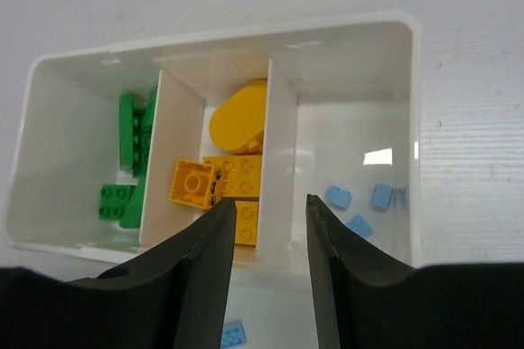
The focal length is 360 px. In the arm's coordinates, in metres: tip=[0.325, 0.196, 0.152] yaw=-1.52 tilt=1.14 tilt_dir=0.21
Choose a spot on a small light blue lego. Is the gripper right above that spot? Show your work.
Small light blue lego: pixel (338, 197)
Going straight down, the gripper lands at: (334, 222)
Error right in the picture ~ 0.006 m
Error up in the picture ~ 0.018 m
Picture right, in the arm's axes = (cos(yaw), sin(yaw)) = (cos(-1.52), sin(-1.52)) = (0.051, -0.999)
Picture up, in the arm's axes = (-sin(yaw), cos(yaw)) = (0.999, 0.051)
Move = error right * picture right + error up * picture up = 0.006 * (0.051, -0.999) + 0.018 * (0.999, 0.051) = (0.018, -0.005) m
Target = tip + move = (0.325, 0.196) + (0.018, -0.005) = (0.343, 0.191) m
Length of the move = sqrt(0.018**2 + (-0.005)**2) = 0.019 m
Lined up (within 0.02 m)? 0.019 < 0.02, so yes
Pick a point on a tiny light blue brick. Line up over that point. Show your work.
Tiny light blue brick: pixel (382, 193)
Going straight down, the gripper lands at: (334, 222)
Error right in the picture ~ 0.038 m
Error up in the picture ~ 0.018 m
Picture right, in the arm's axes = (cos(yaw), sin(yaw)) = (cos(-1.52), sin(-1.52)) = (0.051, -0.999)
Picture up, in the arm's axes = (-sin(yaw), cos(yaw)) = (0.999, 0.051)
Move = error right * picture right + error up * picture up = 0.038 * (0.051, -0.999) + 0.018 * (0.999, 0.051) = (0.020, -0.037) m
Target = tip + move = (0.325, 0.196) + (0.020, -0.037) = (0.345, 0.159) m
Length of the move = sqrt(0.020**2 + (-0.037)**2) = 0.042 m
Lined up before the move (within 0.02 m)? 0.042 >= 0.02, so no
